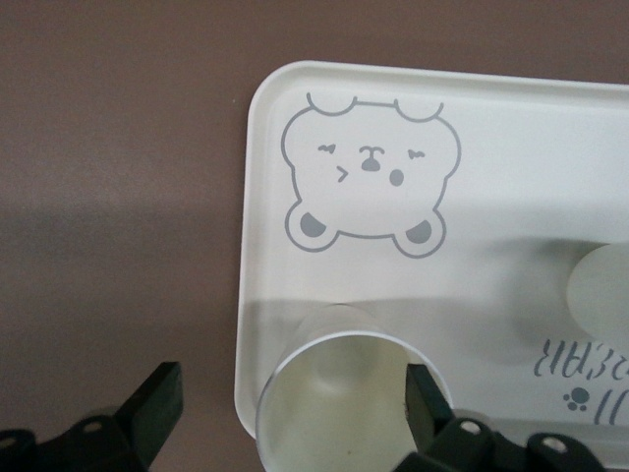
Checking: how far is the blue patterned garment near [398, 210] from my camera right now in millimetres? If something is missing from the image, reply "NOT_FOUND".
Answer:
NOT_FOUND
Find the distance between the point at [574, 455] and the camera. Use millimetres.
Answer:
About 92 mm
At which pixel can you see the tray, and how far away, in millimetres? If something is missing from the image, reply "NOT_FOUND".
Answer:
[550, 147], 221 mm
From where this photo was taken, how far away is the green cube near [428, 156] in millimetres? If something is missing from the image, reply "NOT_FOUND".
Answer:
NOT_FOUND
